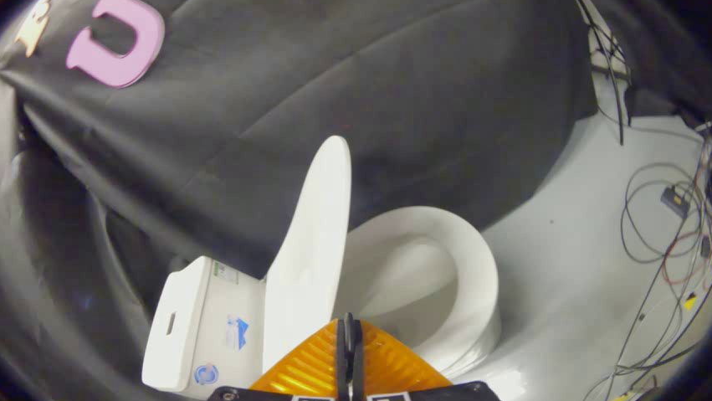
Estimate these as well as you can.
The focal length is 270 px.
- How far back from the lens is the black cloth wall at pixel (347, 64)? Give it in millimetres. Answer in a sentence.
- The z-distance from the camera to the black cloth wall at pixel (347, 64) is 380 millimetres.
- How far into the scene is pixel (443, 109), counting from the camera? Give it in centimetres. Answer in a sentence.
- Relative to the camera, pixel (443, 109) sits at a depth of 43.0 centimetres.
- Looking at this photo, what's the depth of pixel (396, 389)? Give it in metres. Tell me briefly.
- Pixel (396, 389) has a depth from the camera of 0.073 metres.
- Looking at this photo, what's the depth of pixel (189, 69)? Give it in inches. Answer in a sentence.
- In this image, the depth of pixel (189, 69) is roughly 14.0 inches.
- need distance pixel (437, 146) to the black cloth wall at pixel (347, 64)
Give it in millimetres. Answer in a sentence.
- In the real scene, pixel (437, 146) and the black cloth wall at pixel (347, 64) are separated by 230 millimetres, point to point.
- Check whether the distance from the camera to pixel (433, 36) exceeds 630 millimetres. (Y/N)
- N
